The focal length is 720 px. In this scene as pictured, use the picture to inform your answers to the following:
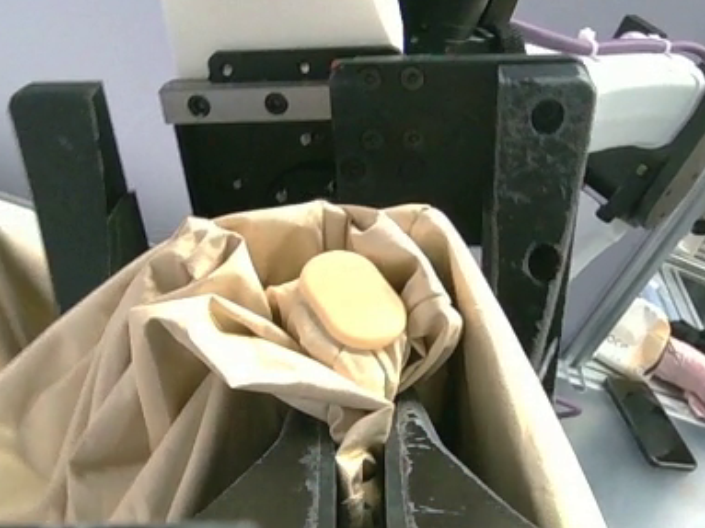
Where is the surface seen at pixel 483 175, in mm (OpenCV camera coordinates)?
(33, -22, 182)

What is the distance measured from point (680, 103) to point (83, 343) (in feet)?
1.37

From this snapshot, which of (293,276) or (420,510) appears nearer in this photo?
(420,510)

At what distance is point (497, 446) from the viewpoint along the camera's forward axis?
0.12m

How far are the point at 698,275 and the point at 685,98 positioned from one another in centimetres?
100.4

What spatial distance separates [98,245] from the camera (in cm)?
18.6

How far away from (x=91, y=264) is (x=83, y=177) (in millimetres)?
22

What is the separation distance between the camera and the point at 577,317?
3.091 feet

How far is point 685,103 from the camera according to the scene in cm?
45.6

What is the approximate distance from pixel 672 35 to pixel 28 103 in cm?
71.6

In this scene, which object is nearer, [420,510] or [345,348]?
[420,510]

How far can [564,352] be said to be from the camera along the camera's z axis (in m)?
0.95

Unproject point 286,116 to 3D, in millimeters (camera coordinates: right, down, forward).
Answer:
(-17, -38, 191)

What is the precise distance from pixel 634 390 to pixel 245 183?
2.872 feet

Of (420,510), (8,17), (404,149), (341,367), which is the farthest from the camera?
(8,17)

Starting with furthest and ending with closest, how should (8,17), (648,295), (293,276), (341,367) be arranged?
1. (648,295)
2. (8,17)
3. (293,276)
4. (341,367)

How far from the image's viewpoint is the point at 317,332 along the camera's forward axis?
126 mm

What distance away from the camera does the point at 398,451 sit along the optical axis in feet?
0.33

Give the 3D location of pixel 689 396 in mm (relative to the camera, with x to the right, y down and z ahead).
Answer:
(474, 186, 982)

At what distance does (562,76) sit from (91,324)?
11.5cm

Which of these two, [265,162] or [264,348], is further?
[265,162]

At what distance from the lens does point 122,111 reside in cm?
83.9

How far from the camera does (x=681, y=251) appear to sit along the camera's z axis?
53.84 inches
